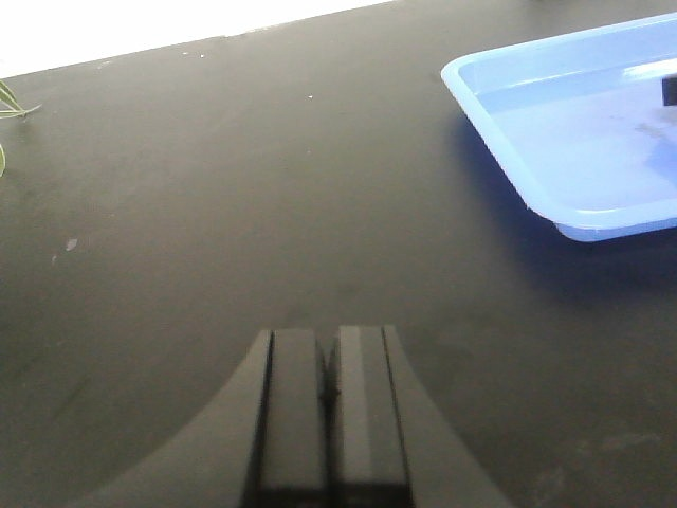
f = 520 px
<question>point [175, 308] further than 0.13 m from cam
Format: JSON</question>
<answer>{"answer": true}</answer>
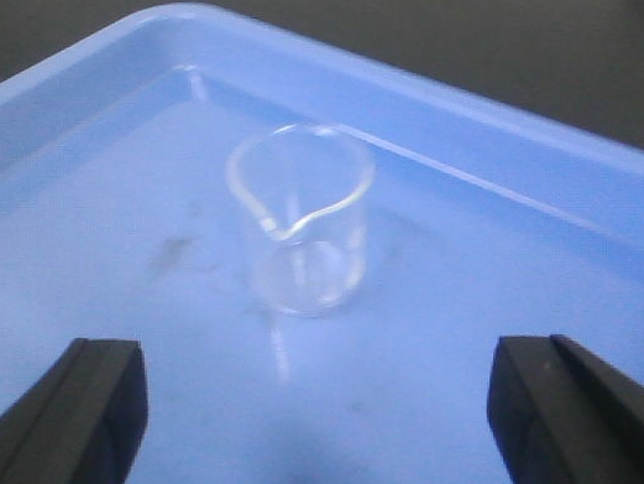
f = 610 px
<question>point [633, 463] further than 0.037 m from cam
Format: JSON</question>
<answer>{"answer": true}</answer>
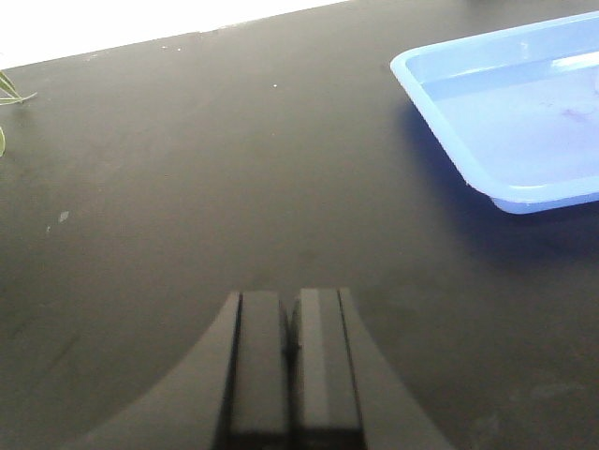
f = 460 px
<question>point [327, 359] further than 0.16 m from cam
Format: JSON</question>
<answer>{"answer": false}</answer>
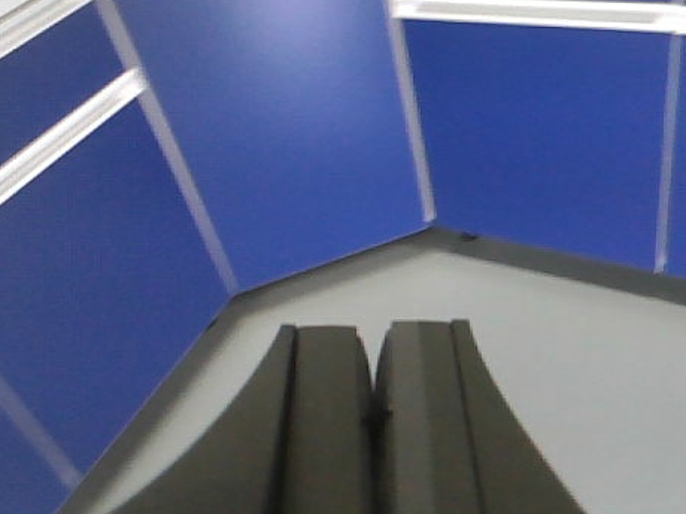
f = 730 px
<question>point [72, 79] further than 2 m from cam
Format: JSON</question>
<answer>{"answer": false}</answer>
